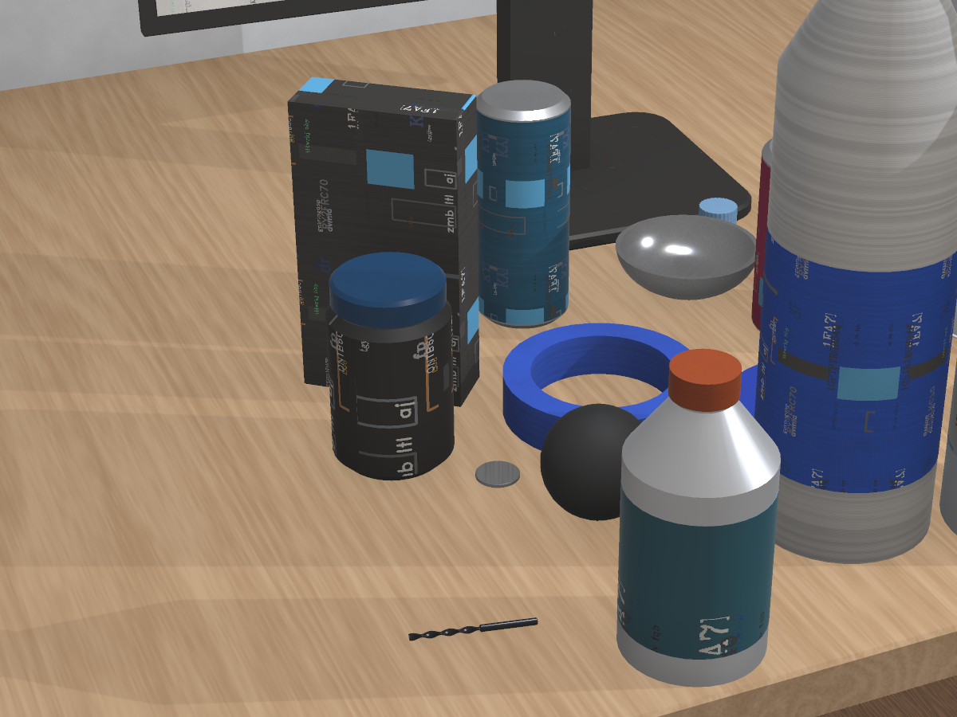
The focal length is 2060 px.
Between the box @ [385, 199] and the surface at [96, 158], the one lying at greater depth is the surface at [96, 158].
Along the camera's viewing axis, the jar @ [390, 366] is 100.0 cm out.
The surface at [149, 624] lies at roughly 93.7 cm from the camera.
